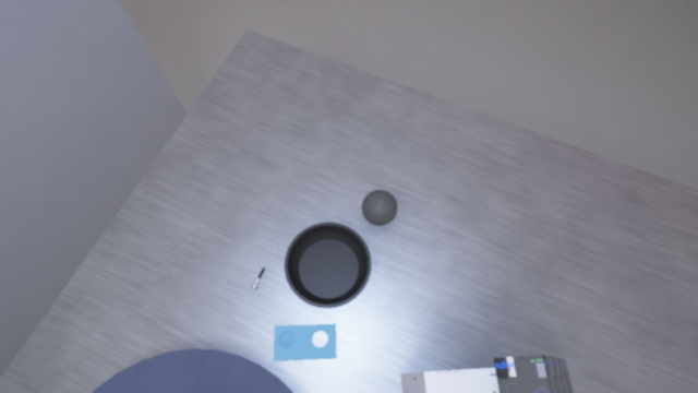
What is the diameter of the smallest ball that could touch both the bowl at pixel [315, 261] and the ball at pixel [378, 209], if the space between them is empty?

0.8 inches

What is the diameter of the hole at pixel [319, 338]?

0.6 inches

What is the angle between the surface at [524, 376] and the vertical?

61°

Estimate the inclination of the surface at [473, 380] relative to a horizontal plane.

0°

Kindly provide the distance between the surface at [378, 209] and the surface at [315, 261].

3.5 inches

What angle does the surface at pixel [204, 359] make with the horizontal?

22°

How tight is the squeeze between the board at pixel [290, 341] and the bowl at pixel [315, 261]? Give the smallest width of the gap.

0.7 inches

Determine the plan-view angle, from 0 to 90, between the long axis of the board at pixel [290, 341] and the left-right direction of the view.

2°

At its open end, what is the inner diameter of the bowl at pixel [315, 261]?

3.3 inches

